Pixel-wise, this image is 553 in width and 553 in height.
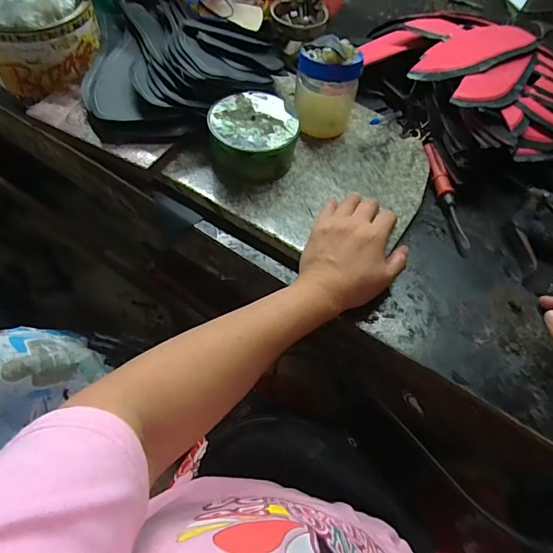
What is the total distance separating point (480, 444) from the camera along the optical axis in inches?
18.27

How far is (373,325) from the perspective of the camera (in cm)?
43.2

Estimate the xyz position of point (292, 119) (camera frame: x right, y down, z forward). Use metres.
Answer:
(0.018, -0.180, 0.485)

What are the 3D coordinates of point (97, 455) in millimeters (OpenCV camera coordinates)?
(-89, 90, 213)

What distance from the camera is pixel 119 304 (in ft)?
4.042

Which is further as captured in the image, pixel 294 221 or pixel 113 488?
pixel 294 221

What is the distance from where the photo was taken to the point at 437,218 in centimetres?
52.0

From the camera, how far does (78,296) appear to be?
1257 mm

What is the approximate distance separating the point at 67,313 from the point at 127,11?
2.835ft

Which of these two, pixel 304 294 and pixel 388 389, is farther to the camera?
pixel 388 389

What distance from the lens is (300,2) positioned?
0.634 m

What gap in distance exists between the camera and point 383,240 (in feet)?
1.371

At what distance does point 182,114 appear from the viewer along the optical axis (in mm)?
497

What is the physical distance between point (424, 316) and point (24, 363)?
42.6 cm

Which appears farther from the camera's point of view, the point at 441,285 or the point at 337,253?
the point at 441,285

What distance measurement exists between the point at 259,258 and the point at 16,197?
3.588 feet

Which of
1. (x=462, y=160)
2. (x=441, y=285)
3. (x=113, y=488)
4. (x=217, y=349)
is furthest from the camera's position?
(x=462, y=160)

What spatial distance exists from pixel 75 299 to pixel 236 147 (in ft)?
3.223

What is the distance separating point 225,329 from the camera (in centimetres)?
34.1

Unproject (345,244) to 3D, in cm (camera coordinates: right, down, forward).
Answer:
(6.8, -3.2, 41.8)

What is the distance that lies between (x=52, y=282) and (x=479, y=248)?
1.166 m

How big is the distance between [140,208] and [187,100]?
0.147m

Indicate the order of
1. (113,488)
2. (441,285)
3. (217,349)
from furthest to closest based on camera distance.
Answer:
(441,285) → (217,349) → (113,488)
